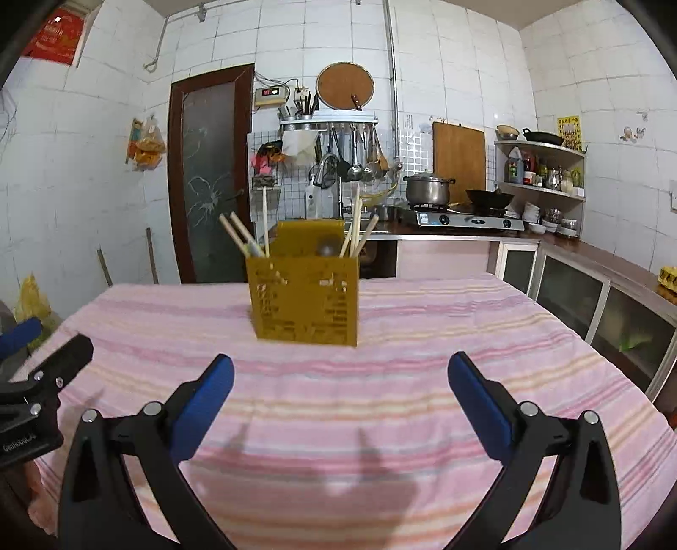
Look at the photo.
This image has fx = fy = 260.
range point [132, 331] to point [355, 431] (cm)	42.5
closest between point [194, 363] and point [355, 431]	point [355, 431]
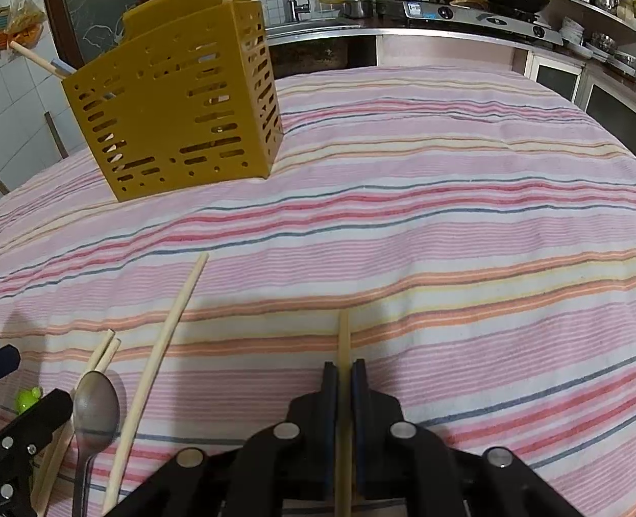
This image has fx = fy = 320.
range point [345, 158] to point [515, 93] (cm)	27.1
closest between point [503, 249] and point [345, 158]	point [503, 249]
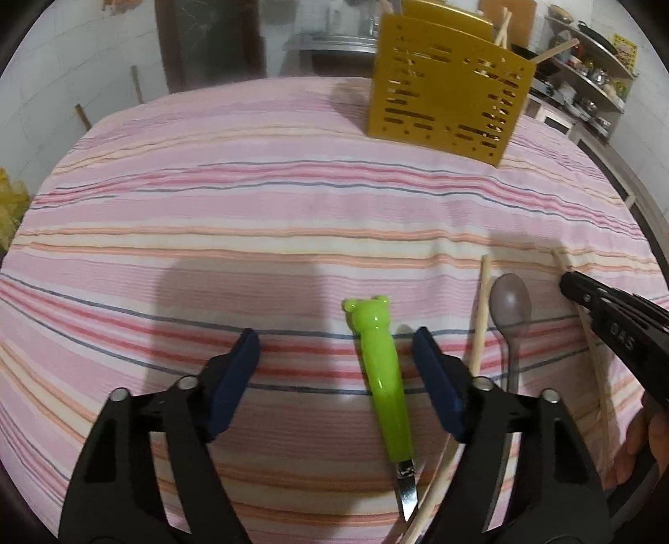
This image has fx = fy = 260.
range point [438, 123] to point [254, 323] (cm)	23.4
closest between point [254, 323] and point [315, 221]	point [254, 323]
